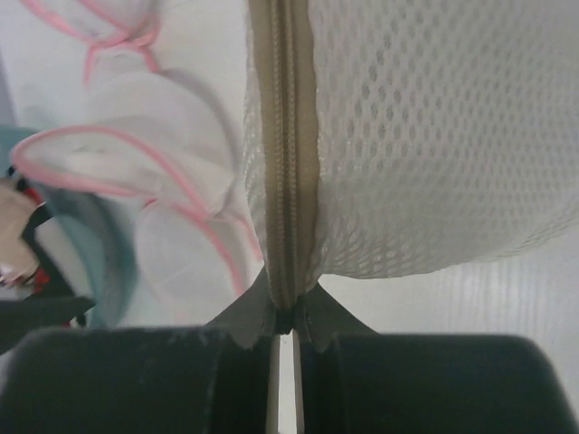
> What's the distance to point (x=4, y=141) from the camera position?
0.444 metres
> From where this photo was taken, how far away is the tan zip located at (x=284, y=136)?
0.086 metres
> what is distance of point (x=324, y=164) to the camera
0.092 metres
> Which sits further from the lens, point (x=99, y=74) or point (x=244, y=317)?
Point (x=99, y=74)
> For the log: distance between the tan zip located at (x=284, y=136) and point (x=273, y=47)?
0.020 metres
